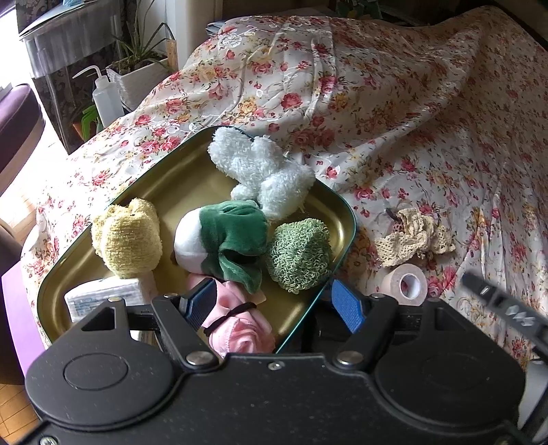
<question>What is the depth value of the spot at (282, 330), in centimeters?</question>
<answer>about 20.9 centimeters</answer>
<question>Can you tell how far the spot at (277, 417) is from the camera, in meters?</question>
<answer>about 0.041 meters</answer>
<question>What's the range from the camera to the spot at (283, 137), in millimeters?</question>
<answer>about 304 millimeters</answer>
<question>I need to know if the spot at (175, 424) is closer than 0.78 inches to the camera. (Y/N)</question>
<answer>N</answer>
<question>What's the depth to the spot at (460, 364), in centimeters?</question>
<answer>about 4.6 centimeters</answer>
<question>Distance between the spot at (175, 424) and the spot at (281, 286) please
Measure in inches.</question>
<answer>about 7.2 inches</answer>
